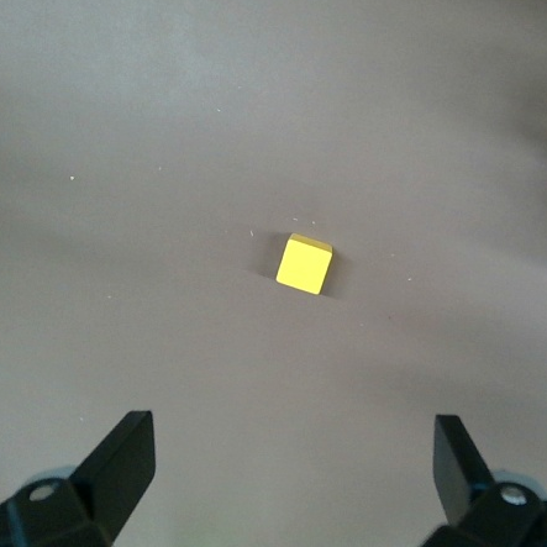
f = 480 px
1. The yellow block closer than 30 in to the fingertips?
yes
